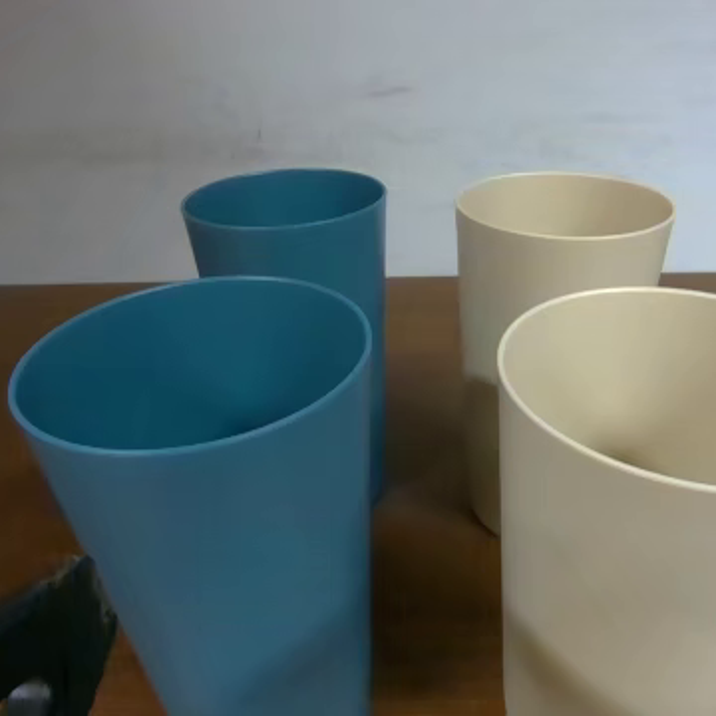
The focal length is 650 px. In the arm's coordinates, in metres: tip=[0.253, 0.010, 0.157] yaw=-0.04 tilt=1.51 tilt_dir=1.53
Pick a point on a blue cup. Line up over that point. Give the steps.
Blue cup: pixel (189, 394)
Going straight down, the gripper lands: below the image
Gap right in the image: about -0.074 m
Gap up in the image: about 0.110 m
Image right, in the arm's axes = (cos(yaw), sin(yaw)) = (cos(-0.04), sin(-0.04)) = (0.999, -0.040)
Image up, in the arm's axes = (-sin(yaw), cos(yaw)) = (0.040, 0.999)
Move = gap right * image right + gap up * image up = -0.074 * (0.999, -0.040) + 0.110 * (0.040, 0.999) = (-0.070, 0.113) m
Target = tip + move = (0.253, 0.010) + (-0.070, 0.113) = (0.183, 0.123) m
Length of the move = sqrt((-0.070)^2 + 0.113^2) = 0.133 m
Lined up before the move (within 0.02 m)? 0.133 >= 0.02, so no
